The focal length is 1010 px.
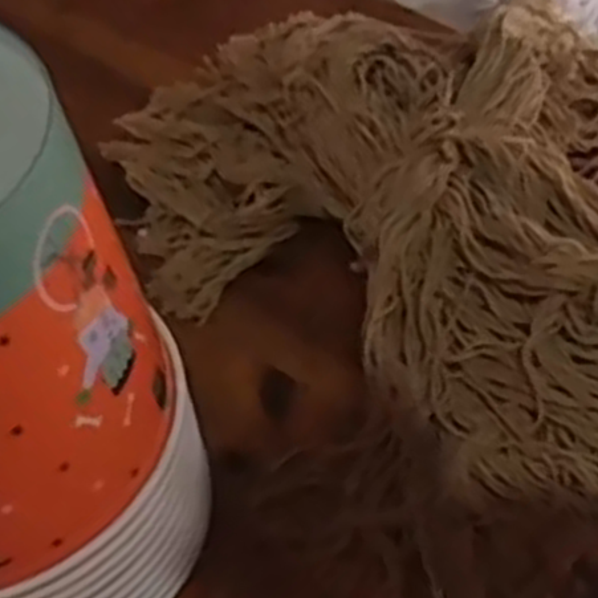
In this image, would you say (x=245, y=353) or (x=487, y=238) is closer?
(x=487, y=238)

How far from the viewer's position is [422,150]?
496 millimetres

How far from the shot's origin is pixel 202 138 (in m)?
0.583

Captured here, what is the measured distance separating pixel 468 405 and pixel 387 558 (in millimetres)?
75

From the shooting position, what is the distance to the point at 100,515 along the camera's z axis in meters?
0.357

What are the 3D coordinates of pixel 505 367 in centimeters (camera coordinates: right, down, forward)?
(8.9, 3.0, 43.0)

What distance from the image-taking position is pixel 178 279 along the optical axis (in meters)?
0.536

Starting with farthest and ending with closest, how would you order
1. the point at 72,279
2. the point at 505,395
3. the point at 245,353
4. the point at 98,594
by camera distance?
the point at 245,353 > the point at 505,395 > the point at 98,594 > the point at 72,279

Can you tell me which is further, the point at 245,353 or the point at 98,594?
the point at 245,353

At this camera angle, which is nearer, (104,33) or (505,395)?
(505,395)

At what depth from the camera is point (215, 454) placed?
463 mm

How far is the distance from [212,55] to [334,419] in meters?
0.279

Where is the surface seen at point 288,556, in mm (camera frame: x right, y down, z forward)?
(-5, 111, 431)

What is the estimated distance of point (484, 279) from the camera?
44.1 cm

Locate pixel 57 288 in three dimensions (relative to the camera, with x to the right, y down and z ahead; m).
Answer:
(-0.070, -0.002, 0.306)

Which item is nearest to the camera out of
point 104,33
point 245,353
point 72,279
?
point 72,279

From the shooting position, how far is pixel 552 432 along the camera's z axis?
0.408m

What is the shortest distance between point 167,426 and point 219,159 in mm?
226

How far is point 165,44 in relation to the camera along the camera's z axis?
673 millimetres

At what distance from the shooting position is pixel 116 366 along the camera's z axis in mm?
342

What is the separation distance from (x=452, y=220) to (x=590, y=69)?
0.632 ft

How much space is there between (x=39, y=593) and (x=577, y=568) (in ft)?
0.672

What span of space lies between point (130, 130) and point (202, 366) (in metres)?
0.171
